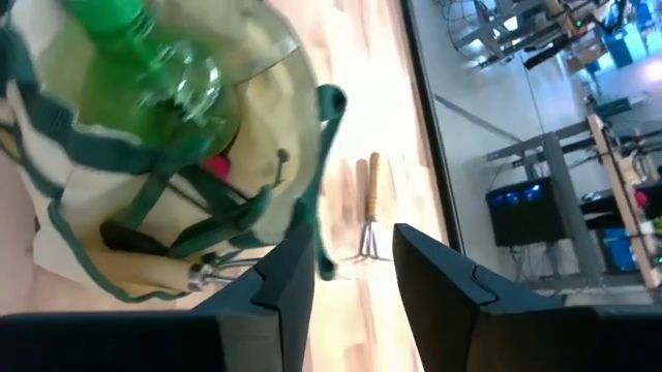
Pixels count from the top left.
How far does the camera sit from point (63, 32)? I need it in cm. 16.9 cm.
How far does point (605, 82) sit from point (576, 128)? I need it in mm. 2037 mm.
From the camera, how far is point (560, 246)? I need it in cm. 281.9 cm.
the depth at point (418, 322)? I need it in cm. 8.6 cm.
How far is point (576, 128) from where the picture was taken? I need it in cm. 258.0 cm.
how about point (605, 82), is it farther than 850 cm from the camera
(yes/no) No.
